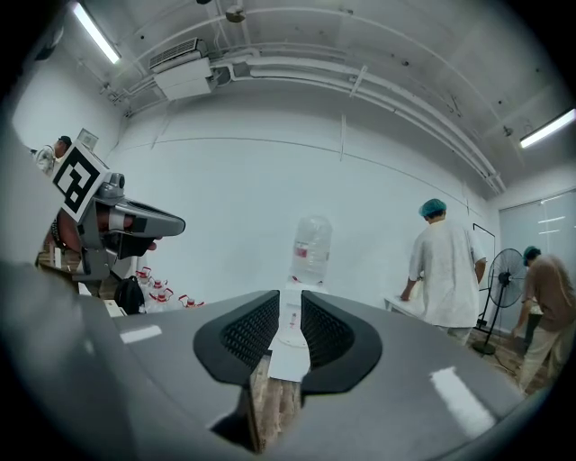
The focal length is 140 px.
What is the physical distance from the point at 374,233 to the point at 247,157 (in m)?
1.418

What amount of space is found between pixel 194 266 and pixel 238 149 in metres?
1.246

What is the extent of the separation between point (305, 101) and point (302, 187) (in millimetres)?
1215

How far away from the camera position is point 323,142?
1.250 metres

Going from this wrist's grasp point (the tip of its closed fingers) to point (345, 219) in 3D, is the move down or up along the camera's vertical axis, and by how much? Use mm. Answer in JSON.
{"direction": "up", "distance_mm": 107}

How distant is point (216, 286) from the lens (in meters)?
1.083

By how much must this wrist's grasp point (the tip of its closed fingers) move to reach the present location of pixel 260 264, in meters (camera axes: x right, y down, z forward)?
(-0.227, 0.275, 1.001)

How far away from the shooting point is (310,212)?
3.803 feet

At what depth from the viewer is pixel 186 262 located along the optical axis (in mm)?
1111

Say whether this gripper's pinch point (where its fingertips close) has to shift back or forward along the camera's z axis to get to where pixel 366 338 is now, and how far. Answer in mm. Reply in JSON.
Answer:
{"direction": "back", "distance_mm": 59}

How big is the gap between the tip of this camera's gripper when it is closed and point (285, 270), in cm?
104.5

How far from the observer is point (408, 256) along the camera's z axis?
1.096m

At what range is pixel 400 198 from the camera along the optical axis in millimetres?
1171

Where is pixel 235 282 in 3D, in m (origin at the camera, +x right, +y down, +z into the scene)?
(-0.461, 0.496, 1.089)

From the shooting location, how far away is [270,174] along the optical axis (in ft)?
3.969

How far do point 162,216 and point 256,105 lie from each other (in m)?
1.903

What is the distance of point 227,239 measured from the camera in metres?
1.137

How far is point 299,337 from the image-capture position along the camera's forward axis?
78.4 centimetres

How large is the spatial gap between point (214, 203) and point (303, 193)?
2.733 ft

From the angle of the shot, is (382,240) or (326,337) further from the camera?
(382,240)

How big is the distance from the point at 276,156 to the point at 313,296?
135.5cm

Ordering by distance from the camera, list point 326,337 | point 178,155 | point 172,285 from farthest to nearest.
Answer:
point 178,155 → point 172,285 → point 326,337

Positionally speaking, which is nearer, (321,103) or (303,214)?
(303,214)

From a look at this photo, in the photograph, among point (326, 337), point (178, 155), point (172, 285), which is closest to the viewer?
point (326, 337)

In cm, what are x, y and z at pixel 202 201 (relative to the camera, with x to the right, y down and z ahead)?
(-84.0, -23.4, 118.7)

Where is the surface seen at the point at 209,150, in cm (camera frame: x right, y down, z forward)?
(-86.8, -81.7, 126.2)

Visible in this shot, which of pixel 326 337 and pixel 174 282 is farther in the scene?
pixel 174 282
